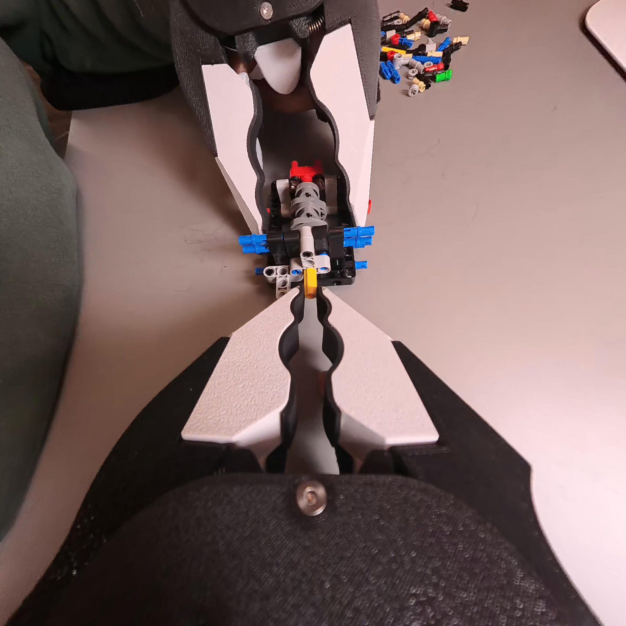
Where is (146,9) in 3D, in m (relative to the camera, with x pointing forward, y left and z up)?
(0.204, 0.130, 0.236)

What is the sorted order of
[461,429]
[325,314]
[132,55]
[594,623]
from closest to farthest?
[594,623]
[461,429]
[325,314]
[132,55]

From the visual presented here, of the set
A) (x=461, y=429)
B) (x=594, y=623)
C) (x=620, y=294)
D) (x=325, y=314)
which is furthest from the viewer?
(x=620, y=294)

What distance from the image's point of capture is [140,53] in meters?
0.25

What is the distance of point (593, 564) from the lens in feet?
0.38

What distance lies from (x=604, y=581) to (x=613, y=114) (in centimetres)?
27.3

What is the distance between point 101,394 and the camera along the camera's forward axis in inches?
7.10

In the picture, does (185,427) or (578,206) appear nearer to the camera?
(185,427)

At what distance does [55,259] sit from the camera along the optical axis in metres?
0.20

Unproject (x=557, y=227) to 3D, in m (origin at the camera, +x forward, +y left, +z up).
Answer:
(0.164, -0.152, 0.054)

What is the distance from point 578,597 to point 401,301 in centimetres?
13.6

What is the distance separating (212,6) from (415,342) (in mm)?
197

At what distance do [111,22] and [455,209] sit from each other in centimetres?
32.3

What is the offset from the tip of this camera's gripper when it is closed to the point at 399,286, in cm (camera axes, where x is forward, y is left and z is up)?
(1.7, -5.6, 0.2)

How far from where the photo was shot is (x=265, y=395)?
0.07m

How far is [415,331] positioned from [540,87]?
0.22 meters

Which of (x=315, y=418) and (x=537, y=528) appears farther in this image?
(x=315, y=418)

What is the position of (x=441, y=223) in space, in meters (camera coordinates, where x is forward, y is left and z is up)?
(0.178, -0.087, 0.060)

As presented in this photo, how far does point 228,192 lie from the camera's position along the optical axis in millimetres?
219

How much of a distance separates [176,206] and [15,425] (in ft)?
0.61

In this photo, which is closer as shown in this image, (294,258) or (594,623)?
(594,623)

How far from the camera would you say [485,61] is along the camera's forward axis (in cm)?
21.6

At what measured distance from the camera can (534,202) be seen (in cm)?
17.1

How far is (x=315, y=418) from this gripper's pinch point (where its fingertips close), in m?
0.08

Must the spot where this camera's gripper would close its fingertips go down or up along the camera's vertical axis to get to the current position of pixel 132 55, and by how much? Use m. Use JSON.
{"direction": "up", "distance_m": 0.231}

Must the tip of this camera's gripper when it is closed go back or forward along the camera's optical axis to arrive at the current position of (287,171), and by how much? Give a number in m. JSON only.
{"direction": "forward", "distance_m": 0.063}

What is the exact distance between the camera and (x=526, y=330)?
149mm
